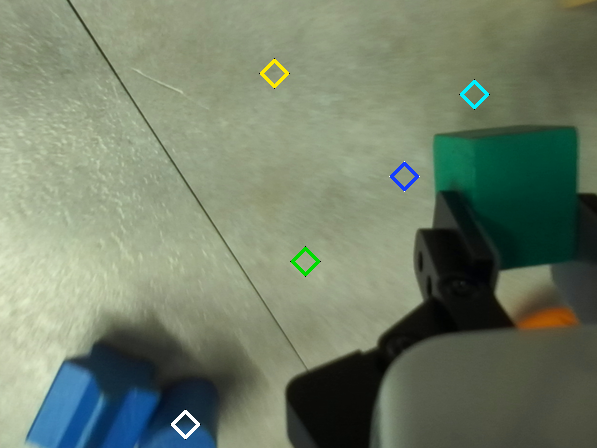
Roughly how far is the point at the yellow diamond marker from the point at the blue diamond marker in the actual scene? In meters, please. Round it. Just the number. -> 0.08
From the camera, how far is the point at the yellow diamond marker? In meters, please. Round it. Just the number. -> 0.21
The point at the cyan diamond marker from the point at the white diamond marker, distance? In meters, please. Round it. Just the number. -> 0.19
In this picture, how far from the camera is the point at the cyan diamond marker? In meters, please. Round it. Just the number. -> 0.23
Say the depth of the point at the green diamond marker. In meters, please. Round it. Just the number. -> 0.24
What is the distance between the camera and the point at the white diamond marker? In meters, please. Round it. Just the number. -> 0.21
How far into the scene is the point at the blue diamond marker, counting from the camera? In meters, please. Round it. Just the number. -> 0.23
